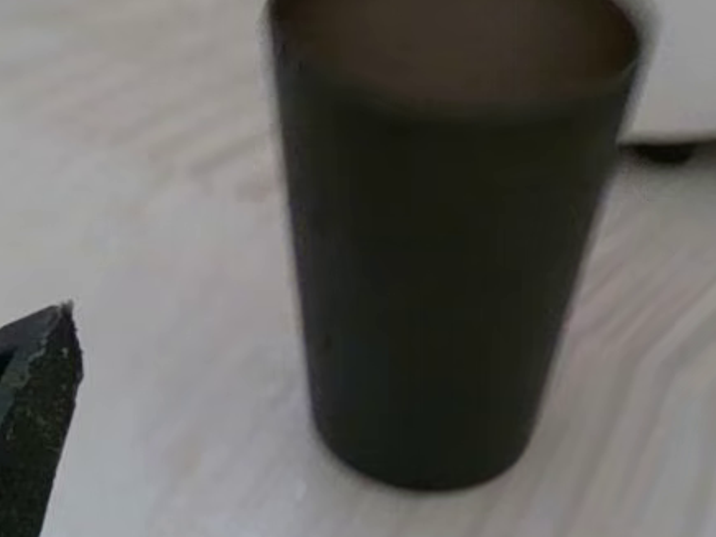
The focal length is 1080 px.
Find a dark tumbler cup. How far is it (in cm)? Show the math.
Location: (458, 50)
Opposite edges: (292, 230), (601, 195)
Apparent size = √((601 − 292)² + (230 − 195)²) = 311 px
True size ≈ 7.1 cm
Depth = focal length × true size / apparent size = 1080 × 7.1 / 311 = 24.7 cm
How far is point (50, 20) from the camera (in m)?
0.52
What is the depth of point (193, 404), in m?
0.32
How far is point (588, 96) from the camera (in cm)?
21.3
